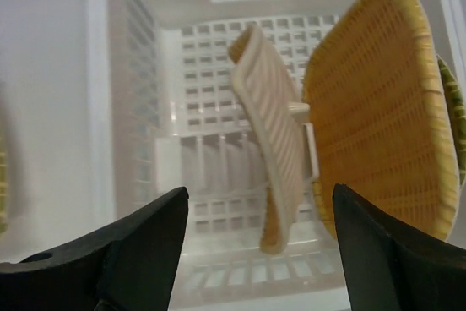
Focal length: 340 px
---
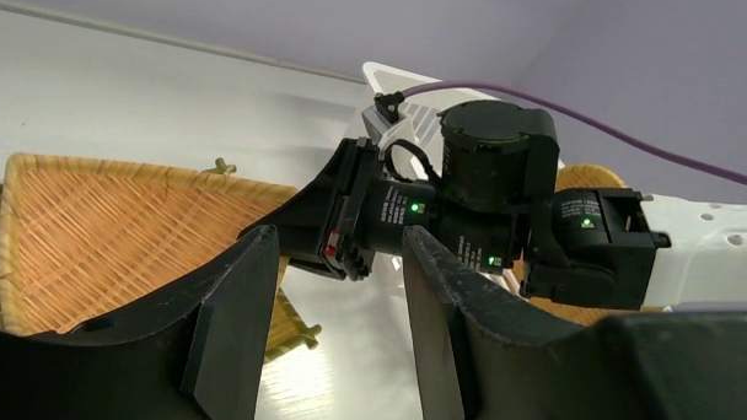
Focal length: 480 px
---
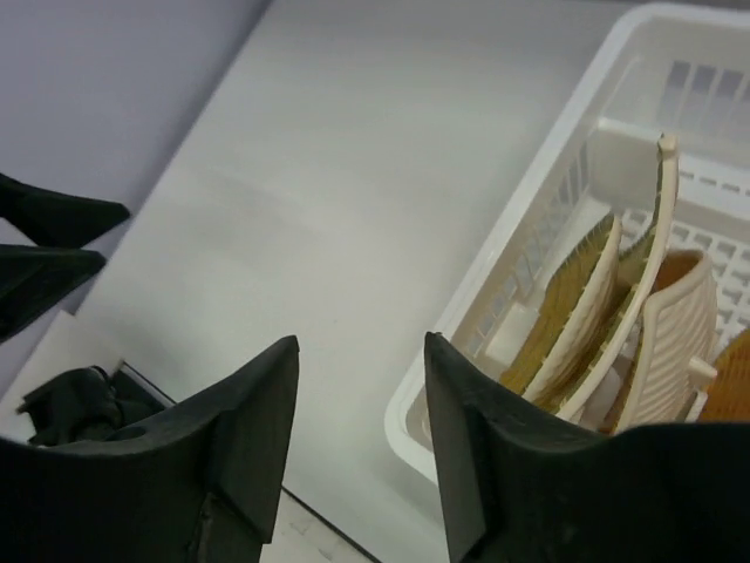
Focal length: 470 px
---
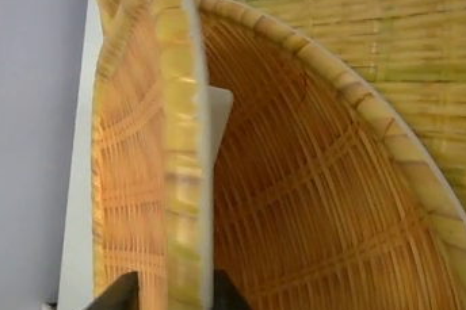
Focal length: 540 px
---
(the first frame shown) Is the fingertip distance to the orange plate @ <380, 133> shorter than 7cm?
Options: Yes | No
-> No
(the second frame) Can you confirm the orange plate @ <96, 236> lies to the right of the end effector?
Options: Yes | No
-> No
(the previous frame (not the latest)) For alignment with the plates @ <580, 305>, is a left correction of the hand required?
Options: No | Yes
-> No
